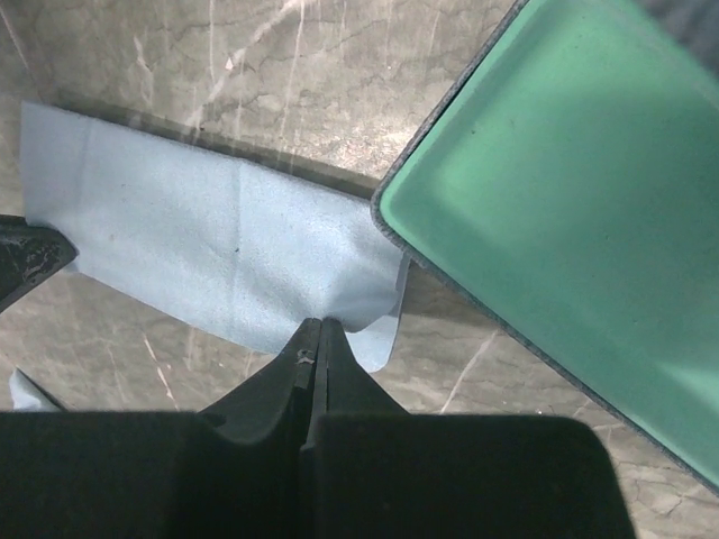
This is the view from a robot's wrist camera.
The estimated depth of the spot at pixel 573,254 from the camera is 120 mm.
In camera coordinates, the spot at pixel 478,325 has a depth of 147 mm.
Measured from the camera, the spot at pixel 510,381 is 154 mm away.
